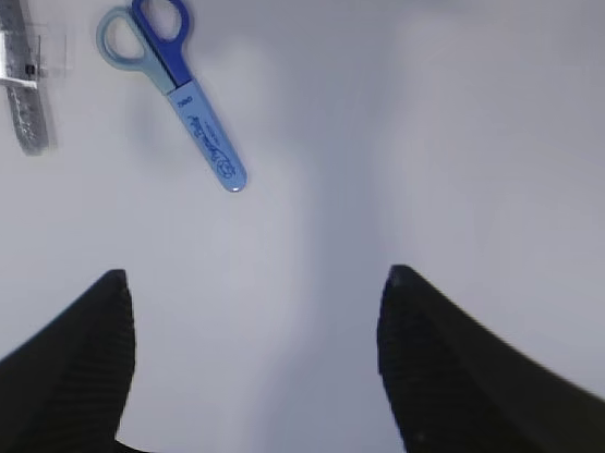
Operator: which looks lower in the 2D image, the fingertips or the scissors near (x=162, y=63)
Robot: The fingertips.
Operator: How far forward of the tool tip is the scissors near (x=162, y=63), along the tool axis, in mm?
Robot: 201 millimeters.
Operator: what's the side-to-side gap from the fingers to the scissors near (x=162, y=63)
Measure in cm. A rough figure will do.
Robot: 5 centimeters to the left.
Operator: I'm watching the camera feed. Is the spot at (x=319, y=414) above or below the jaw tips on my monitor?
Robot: Below.
